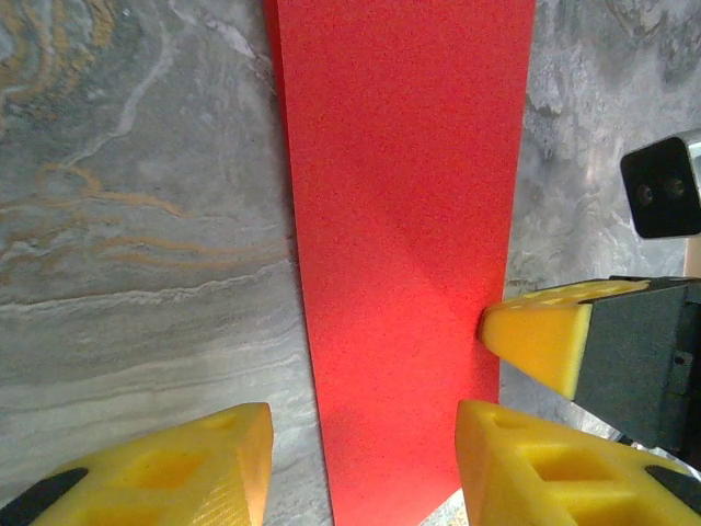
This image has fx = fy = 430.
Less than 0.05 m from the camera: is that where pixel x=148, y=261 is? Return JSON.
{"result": false}
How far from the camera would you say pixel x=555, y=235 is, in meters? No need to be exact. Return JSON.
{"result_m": 0.21}
